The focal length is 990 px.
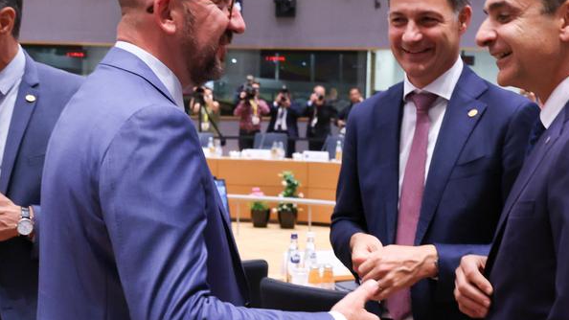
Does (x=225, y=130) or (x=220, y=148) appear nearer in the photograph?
(x=220, y=148)

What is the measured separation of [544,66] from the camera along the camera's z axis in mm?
2103

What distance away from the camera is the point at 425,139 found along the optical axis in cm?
254

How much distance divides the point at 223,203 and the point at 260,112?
13.6 m

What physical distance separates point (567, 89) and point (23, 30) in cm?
1511

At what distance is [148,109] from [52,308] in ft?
1.38

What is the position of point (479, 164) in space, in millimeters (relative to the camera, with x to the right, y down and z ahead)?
(471, 11, 2426)

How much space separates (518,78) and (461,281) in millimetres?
453

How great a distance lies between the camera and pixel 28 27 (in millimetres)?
16282

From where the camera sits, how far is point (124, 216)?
5.28 ft

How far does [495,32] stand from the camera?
218 cm

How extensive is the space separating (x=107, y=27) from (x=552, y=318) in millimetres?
15471

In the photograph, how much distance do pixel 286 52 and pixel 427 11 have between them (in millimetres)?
14755

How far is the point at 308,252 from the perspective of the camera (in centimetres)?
560

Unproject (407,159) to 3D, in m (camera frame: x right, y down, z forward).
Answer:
(0.31, 0.00, 2.55)

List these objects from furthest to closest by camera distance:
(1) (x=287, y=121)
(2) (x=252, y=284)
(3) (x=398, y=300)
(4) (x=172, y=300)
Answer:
(1) (x=287, y=121) > (2) (x=252, y=284) > (3) (x=398, y=300) > (4) (x=172, y=300)

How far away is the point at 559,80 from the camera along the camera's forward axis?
211 centimetres

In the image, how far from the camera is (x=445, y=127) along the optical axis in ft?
8.16

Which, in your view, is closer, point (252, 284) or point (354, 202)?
point (354, 202)

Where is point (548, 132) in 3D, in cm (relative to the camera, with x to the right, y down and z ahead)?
(52, -5, 198)

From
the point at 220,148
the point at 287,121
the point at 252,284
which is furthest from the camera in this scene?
the point at 287,121

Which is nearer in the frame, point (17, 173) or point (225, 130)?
point (17, 173)

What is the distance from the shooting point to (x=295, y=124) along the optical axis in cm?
1521
